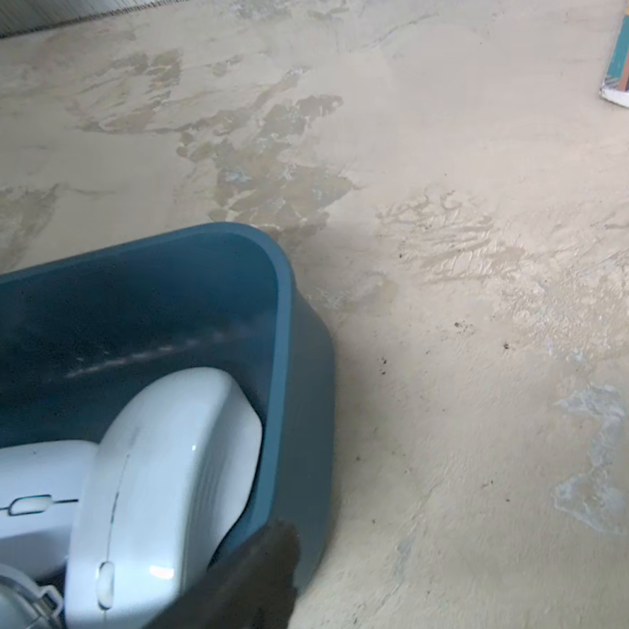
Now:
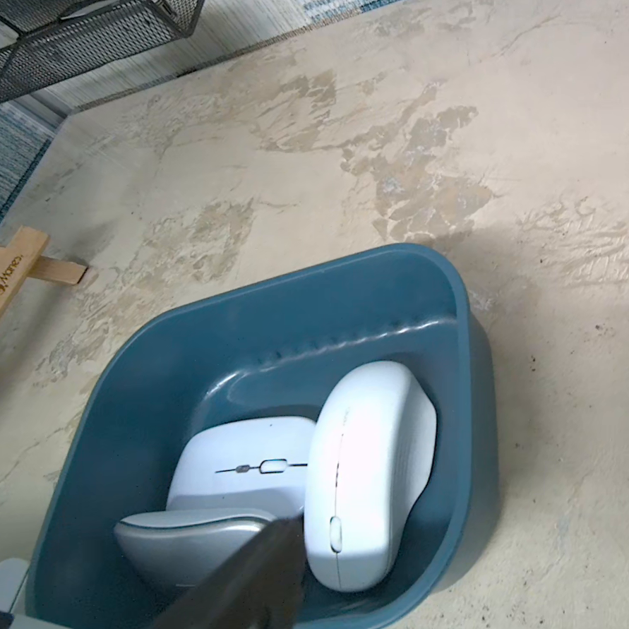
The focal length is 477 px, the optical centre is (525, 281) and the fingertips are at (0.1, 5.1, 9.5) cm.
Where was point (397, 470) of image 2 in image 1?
[198, 498]
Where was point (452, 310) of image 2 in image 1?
[276, 299]
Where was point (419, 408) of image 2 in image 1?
[239, 421]
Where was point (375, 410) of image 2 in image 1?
[177, 425]
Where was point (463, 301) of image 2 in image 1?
[288, 288]
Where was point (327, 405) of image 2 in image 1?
[116, 422]
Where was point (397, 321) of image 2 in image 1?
[224, 321]
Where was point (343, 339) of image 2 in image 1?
[154, 345]
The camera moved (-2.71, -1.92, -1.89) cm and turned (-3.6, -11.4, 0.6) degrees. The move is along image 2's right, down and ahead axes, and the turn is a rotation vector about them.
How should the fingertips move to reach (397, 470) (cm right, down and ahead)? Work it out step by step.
Same point in image 1: (198, 498)
Lens distortion: small
With the camera's turn undone = (198, 498) rotated by (3.6, 11.4, -0.6) degrees = (330, 445)
Parallax in x = 330 - 397 = -67 px
Pixels from centre = 330 - 525 = -195 px
Depth = (focal length × move right - pixels from centre × move ahead) / parallax = (477 × (-2.71) - (-195) × (-1.89)) / (-67) = (-1292.67 - 368.55) / (-67) = -1661.22 / (-67) = 24.8 cm
Right of the camera ≈ -6.7 cm
Down from the camera ≈ 9.2 cm
From the fingertips = (right, down, depth) - fingertips = (-6.7, 9.2, 24.8) - (0.1, 5.1, 9.5) = (-6.8, 4.1, 15.3) cm
Would closing now pinch that exact spot? no
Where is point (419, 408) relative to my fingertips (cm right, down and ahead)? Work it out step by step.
Same point in image 1: (239, 421)
Lens distortion: small
With the camera's turn undone = (239, 421) rotated by (3.6, 11.4, -0.6) degrees = (360, 380)
Parallax in x = 360 - 419 = -59 px
Pixels from centre = 360 - 525 = -165 px
Depth = (focal length × move right - pixels from centre × move ahead) / parallax = (477 × (-2.71) - (-165) × (-1.89)) / (-59) = (-1292.67 - 311.85) / (-59) = -1604.52 / (-59) = 27.2 cm
Right of the camera ≈ -6.0 cm
Down from the camera ≈ 6.7 cm
From the fingertips = (right, down, depth) - fingertips = (-6.0, 6.7, 27.2) - (0.1, 5.1, 9.5) = (-6.1, 1.6, 17.7) cm
Would closing now pinch that exact spot? no
